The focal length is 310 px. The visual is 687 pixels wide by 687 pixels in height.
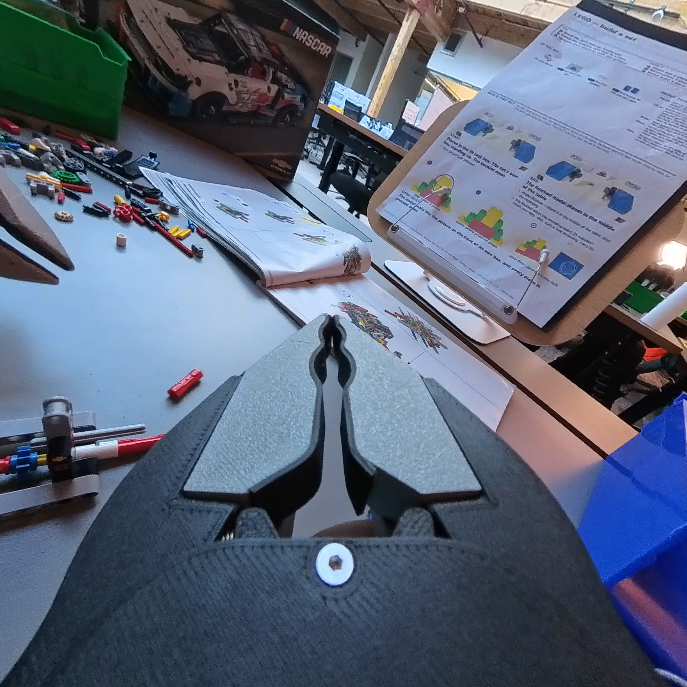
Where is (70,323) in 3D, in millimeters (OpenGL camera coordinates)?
(-174, 13, -195)

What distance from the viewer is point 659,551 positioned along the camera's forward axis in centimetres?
14.9

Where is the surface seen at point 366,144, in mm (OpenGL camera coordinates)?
(146, 1261, -2015)

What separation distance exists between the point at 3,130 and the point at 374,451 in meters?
0.527

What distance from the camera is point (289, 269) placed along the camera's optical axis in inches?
13.56

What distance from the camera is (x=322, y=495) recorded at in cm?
18.3

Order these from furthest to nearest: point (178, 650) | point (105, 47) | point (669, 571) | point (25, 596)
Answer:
point (105, 47) → point (669, 571) → point (25, 596) → point (178, 650)

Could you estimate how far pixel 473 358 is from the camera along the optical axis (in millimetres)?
415

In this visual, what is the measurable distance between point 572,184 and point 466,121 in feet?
0.565

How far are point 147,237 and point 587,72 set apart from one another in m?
0.613

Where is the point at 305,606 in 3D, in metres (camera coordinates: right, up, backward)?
(-0.005, -0.038, -0.045)

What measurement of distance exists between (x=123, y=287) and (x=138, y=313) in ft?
0.104

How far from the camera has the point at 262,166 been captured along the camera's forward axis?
2.319ft

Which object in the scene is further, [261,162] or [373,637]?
[261,162]

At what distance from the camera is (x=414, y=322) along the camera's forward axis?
415 millimetres

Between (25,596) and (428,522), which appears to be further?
(25,596)

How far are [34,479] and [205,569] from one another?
0.458 feet

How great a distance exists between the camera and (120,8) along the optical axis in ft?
1.704

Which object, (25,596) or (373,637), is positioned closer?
(373,637)

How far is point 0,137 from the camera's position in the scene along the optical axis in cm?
31.0

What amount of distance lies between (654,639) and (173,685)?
8.62 inches

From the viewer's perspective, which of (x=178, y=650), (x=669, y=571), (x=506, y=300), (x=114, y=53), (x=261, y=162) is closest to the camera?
(x=178, y=650)

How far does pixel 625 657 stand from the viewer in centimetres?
4.4
